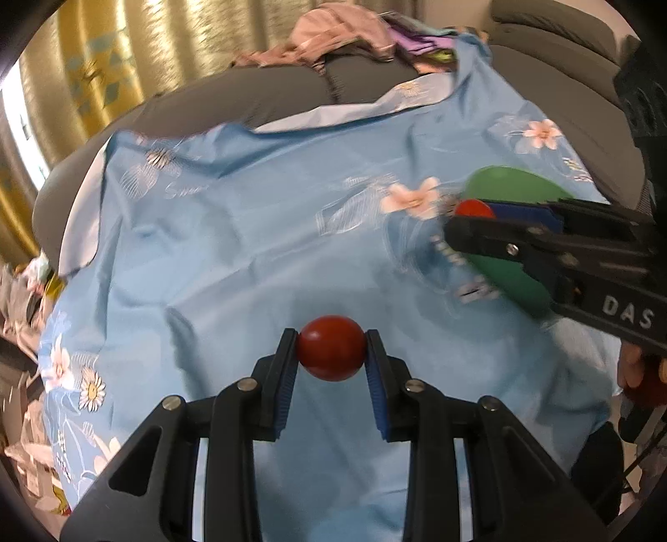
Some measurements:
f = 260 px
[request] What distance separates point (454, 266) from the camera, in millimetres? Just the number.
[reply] 230
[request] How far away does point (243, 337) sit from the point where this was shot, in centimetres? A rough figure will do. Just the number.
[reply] 23
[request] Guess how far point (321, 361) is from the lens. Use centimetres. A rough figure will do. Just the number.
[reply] 10
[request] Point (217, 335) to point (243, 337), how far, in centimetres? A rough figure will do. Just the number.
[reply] 3
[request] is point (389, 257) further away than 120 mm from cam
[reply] yep
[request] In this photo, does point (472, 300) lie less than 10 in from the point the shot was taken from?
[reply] yep
